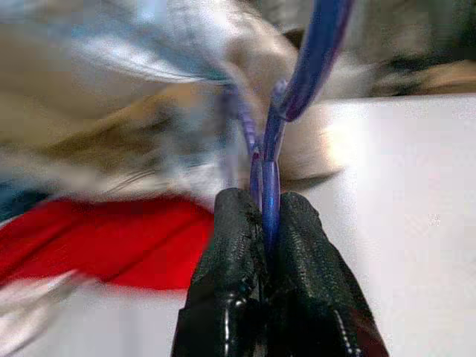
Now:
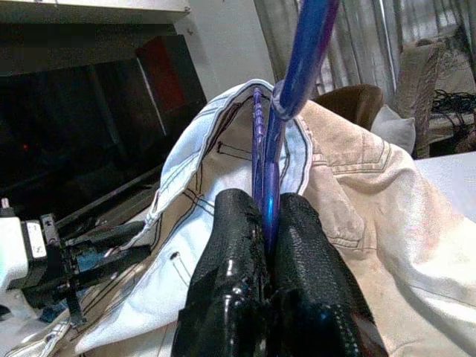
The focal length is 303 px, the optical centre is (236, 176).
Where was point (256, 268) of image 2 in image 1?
on the gripper
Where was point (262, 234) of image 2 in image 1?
on the gripper
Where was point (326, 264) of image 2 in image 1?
on the gripper
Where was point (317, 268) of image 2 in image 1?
on the gripper
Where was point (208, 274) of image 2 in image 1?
on the gripper
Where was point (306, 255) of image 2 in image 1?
on the gripper
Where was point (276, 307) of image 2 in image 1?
on the gripper
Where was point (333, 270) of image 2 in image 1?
on the gripper
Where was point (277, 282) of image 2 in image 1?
on the gripper
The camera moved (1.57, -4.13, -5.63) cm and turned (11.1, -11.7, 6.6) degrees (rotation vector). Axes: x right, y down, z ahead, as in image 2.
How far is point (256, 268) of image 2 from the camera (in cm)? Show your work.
In image 1: it moves with the camera, so can't triangulate
Depth: about 6.2 cm
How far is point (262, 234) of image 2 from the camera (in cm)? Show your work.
In image 1: it moves with the camera, so can't triangulate
Depth: about 7.2 cm
